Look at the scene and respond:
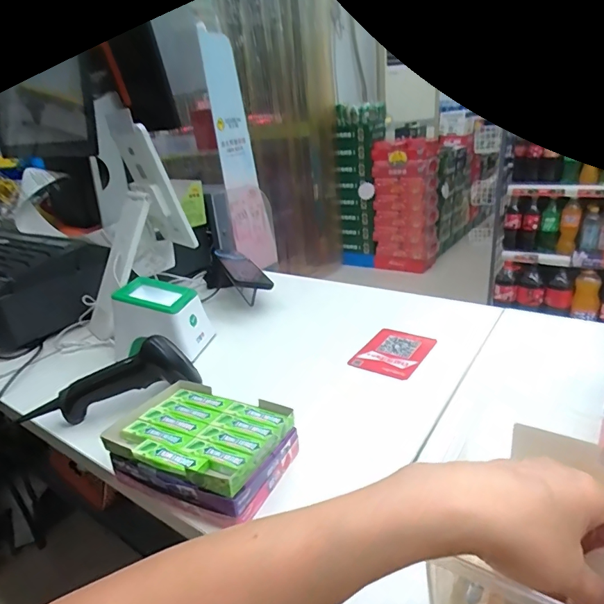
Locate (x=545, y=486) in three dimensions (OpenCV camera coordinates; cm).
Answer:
(12.3, 9.3, 22.3)

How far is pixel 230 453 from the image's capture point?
1.391ft

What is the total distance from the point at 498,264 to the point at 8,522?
7.691ft

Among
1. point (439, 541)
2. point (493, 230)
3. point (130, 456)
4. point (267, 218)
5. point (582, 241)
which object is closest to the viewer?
point (439, 541)

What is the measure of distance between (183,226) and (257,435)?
0.520 metres

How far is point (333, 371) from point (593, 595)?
718 mm

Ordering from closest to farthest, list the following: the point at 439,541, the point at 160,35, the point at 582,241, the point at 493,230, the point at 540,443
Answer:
1. the point at 439,541
2. the point at 540,443
3. the point at 160,35
4. the point at 582,241
5. the point at 493,230

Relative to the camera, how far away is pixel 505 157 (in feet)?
7.207

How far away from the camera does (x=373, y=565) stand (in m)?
0.207

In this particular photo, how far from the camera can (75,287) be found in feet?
2.874

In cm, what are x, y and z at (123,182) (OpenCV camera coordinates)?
(-43.6, -29.2, 107.0)

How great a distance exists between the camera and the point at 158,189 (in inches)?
31.50

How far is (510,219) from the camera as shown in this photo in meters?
2.224

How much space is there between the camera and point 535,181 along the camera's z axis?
84.50 inches

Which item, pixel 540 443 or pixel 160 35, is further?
pixel 160 35

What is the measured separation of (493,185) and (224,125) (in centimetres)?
165.1

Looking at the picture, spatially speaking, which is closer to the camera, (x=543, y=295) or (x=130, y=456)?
(x=130, y=456)

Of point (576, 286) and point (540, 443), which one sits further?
point (576, 286)

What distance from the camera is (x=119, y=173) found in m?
1.066

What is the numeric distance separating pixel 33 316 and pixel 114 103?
50.2 centimetres

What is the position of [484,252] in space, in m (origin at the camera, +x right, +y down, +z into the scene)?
(0.983, -0.267, 2.358)

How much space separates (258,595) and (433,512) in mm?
91

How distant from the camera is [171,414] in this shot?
0.493m
